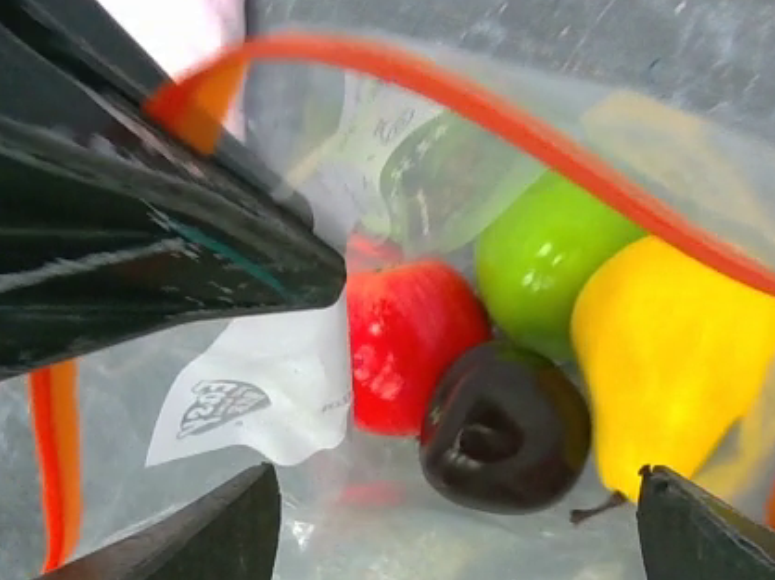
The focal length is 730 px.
| the dark purple fruit depth | 24.6 centimeters |
| the dark purple fruit width across | 5.9 centimeters |
| the red food at (418, 315) depth | 28.0 centimeters |
